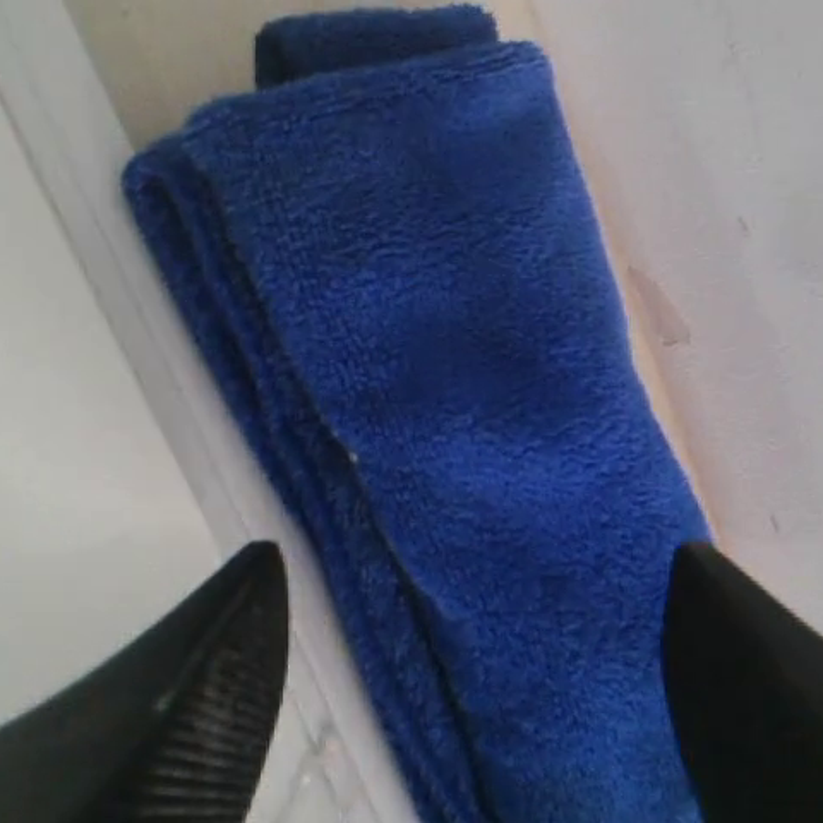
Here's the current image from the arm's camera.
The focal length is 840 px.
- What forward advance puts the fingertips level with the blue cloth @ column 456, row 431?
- Approximately 1.8 cm
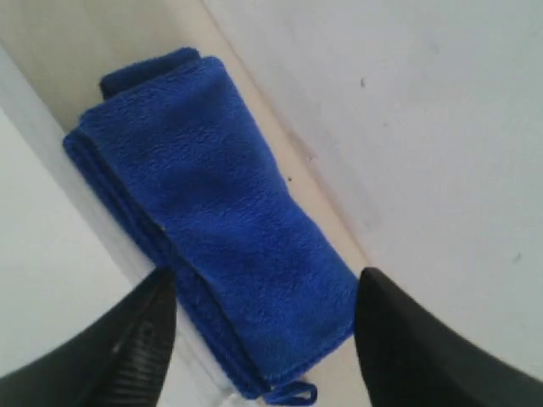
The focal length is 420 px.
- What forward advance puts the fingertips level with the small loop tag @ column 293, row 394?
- Approximately 6.1 cm
